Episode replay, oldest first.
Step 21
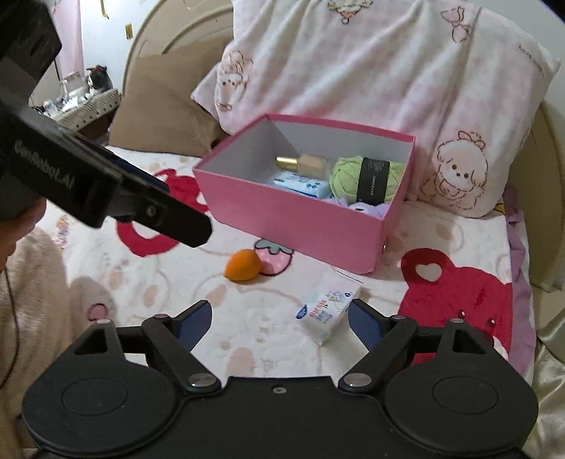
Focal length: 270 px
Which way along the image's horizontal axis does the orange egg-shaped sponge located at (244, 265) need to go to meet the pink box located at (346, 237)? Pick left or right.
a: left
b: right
b

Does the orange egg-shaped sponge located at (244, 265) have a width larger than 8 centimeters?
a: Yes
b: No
b

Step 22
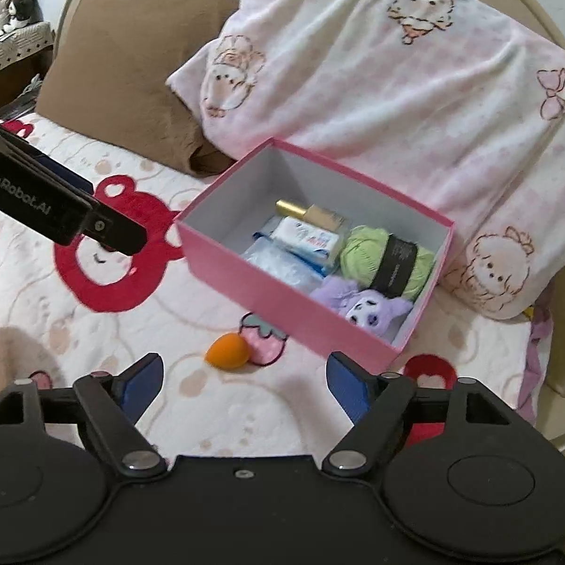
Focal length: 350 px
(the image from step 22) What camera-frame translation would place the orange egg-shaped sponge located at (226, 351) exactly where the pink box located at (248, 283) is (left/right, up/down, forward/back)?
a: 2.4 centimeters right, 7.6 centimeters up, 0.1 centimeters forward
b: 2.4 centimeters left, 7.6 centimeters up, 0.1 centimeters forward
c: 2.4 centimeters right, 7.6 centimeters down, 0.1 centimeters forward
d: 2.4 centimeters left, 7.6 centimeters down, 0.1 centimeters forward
a

